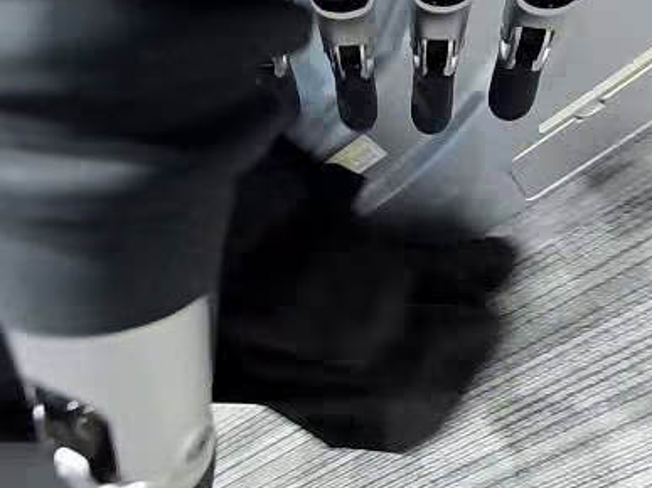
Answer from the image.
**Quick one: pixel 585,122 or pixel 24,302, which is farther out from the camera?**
pixel 585,122

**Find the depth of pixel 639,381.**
0.449 m

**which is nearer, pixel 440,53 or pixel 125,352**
pixel 125,352

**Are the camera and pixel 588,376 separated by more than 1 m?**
no

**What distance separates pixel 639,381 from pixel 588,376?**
0.042 m

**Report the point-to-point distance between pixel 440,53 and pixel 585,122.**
0.324 m

